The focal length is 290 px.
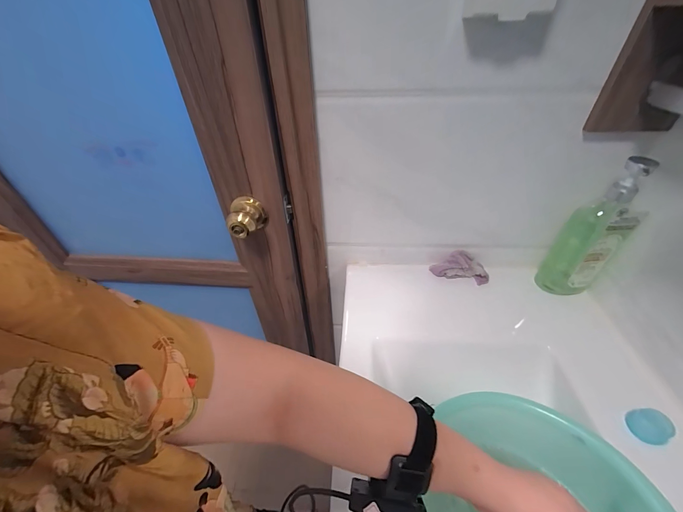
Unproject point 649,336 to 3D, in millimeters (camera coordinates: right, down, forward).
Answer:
(579, 152, 540)

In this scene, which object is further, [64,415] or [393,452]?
[393,452]

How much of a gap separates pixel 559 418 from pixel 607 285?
0.305 meters

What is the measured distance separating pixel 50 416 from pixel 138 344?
60mm

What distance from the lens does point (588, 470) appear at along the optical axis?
1.260ft

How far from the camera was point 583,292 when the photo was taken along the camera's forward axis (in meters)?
0.590

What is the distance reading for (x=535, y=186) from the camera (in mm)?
536

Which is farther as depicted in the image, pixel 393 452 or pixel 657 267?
pixel 657 267

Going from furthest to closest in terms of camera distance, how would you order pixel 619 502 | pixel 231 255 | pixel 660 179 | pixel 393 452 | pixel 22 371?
1. pixel 231 255
2. pixel 660 179
3. pixel 619 502
4. pixel 393 452
5. pixel 22 371

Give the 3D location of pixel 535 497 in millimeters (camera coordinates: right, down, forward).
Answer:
(168, 210, 249)

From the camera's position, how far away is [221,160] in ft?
1.661

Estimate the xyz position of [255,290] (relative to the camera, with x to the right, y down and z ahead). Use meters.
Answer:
(-0.220, 0.087, 0.732)

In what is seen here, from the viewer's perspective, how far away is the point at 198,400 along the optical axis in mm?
195

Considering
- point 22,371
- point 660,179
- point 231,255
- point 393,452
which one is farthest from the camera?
point 231,255

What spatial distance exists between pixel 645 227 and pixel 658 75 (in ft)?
0.770

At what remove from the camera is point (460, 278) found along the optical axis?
0.640 metres

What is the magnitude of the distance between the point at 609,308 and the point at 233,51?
80.8cm

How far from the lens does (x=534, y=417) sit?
430 millimetres

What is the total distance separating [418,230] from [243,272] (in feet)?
1.376

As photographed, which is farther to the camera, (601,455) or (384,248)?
(384,248)

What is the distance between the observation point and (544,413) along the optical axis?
0.424m

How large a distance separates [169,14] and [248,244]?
0.389 m

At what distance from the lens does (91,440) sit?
128mm
